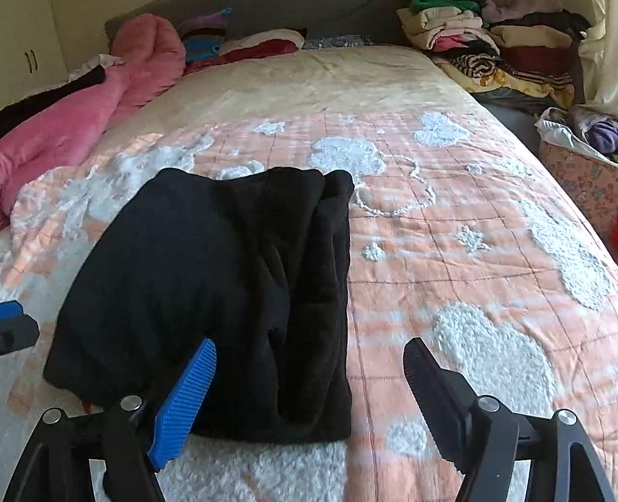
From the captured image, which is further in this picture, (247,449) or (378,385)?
(378,385)

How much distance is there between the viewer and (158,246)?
184mm

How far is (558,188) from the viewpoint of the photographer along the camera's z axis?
291mm

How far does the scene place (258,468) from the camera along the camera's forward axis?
0.410ft

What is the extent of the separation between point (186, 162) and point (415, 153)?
1.056ft

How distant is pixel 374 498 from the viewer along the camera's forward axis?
108 millimetres

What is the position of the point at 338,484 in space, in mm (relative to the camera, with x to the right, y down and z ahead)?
(14, 114, 116)

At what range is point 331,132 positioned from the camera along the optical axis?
0.444 meters

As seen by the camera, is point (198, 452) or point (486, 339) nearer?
point (198, 452)

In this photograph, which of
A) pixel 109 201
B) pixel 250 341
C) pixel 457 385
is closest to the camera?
pixel 457 385

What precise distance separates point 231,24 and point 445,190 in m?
1.766

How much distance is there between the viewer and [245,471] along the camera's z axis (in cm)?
12.4

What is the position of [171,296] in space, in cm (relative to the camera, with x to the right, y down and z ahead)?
(-7.5, 2.4, 15.2)

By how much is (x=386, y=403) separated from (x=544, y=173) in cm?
38.5

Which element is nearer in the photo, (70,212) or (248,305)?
(248,305)

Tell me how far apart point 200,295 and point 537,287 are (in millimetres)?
243

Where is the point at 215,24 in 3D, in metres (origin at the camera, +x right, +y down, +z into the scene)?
(-0.527, -1.286, 1.294)

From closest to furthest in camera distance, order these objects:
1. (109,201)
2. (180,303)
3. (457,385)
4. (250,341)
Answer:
(457,385)
(250,341)
(180,303)
(109,201)

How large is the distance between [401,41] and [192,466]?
6.405 feet

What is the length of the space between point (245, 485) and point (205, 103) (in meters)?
0.812

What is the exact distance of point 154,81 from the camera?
39.26 inches

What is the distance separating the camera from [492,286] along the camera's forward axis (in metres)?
0.200

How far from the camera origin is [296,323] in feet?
0.481
